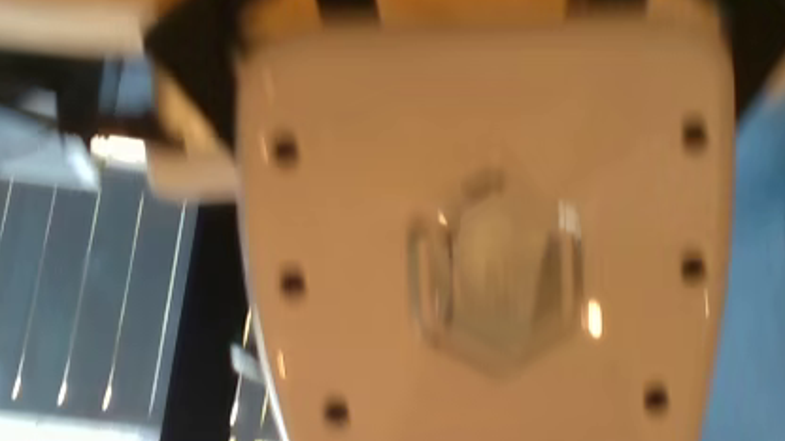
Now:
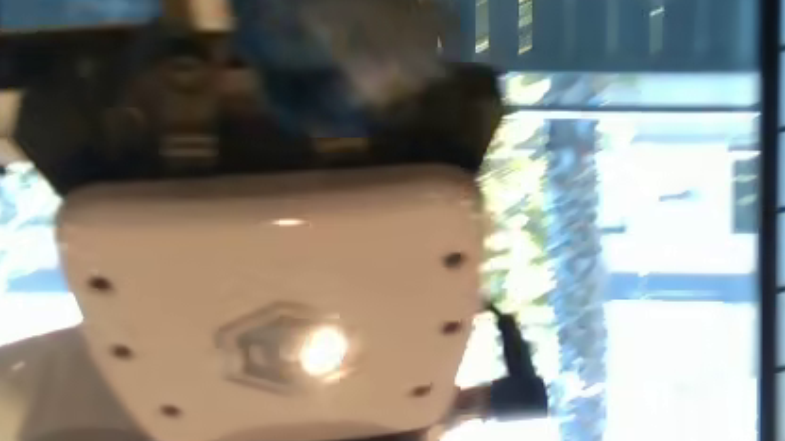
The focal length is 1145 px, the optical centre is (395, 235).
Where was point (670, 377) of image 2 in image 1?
out of view
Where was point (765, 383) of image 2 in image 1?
out of view
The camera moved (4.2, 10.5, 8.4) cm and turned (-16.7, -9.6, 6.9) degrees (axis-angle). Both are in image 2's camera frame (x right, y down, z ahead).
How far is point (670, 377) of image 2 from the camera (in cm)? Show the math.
Same point in image 1: out of view, so can't triangulate
Estimated depth ≈ 257.1 cm
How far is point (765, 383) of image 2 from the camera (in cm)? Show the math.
Same point in image 1: out of view, so can't triangulate
Estimated depth ≈ 223.7 cm
